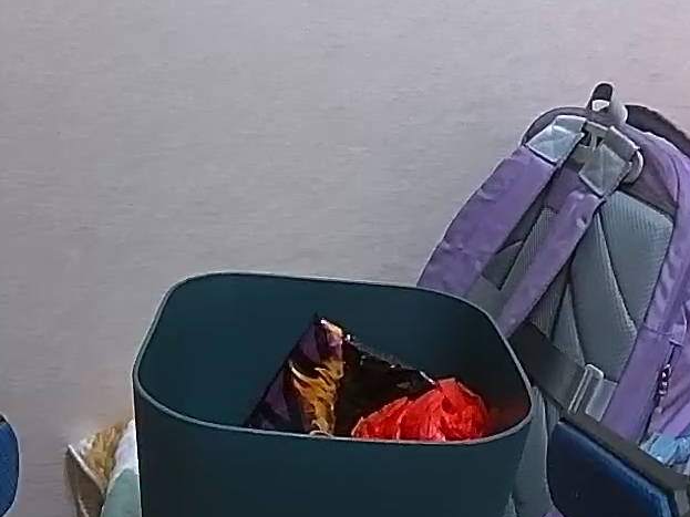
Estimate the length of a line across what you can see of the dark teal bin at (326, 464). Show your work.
Physical size ≈ 19.3 cm
Edges: (140, 464), (516, 464)
Size in the image = 516 − 140 = 376 px
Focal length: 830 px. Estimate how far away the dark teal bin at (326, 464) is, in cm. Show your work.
Depth = focal length × physical size ÷ size in the image = 830 × 19.3 ÷ 376 = 42.6 cm
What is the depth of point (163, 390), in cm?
52.3
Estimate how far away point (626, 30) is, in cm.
84.0
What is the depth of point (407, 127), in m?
0.854
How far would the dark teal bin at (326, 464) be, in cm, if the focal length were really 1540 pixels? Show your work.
Depth = focal length × physical size ÷ size in the image = 1540 × 19.3 ÷ 376 = 79.0 cm
